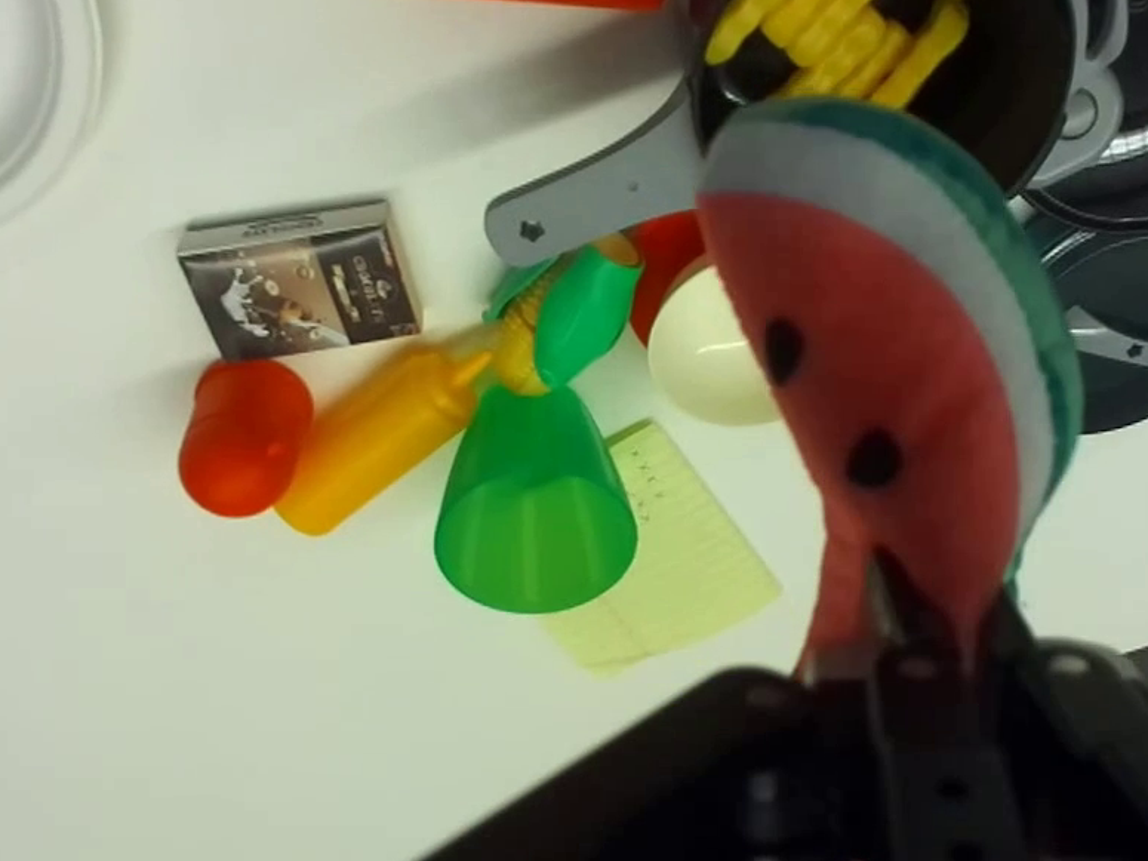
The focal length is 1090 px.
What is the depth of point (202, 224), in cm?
39.8
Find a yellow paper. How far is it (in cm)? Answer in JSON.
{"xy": [695, 587], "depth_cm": 55.5}
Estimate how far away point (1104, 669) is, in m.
0.128
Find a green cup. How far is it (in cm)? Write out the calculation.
Position in the image: (536, 531)
Endpoints: (536, 397), (536, 612)
Size in the image = 612 − 397 = 215 px
Real size ≈ 8.9 cm
Distance = focal length × real size / size in the image = 1090 × 8.9 / 215 = 45.1 cm
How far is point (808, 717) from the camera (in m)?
0.120
